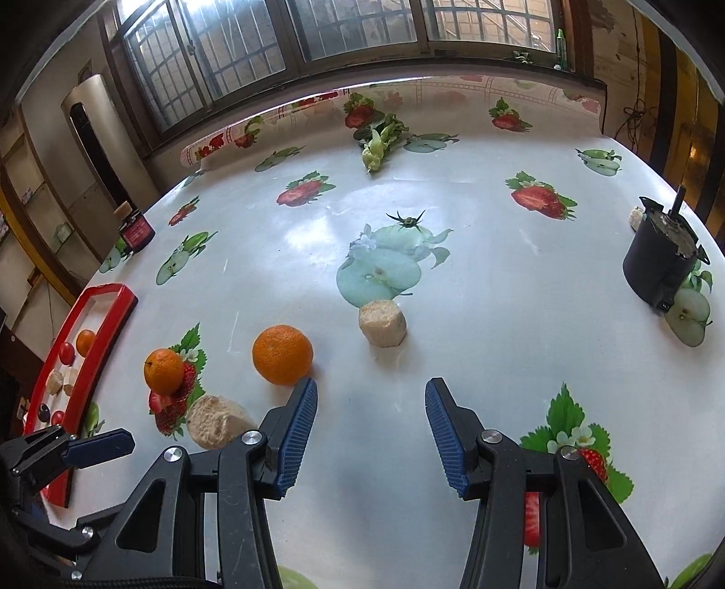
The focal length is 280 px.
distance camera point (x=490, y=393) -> Depth: 133 millimetres.
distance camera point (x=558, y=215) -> Depth: 205 millimetres.
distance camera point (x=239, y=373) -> Depth: 171 millimetres.
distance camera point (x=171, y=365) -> Depth: 162 millimetres.
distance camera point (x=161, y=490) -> Depth: 50 millimetres.
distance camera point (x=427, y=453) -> Depth: 122 millimetres.
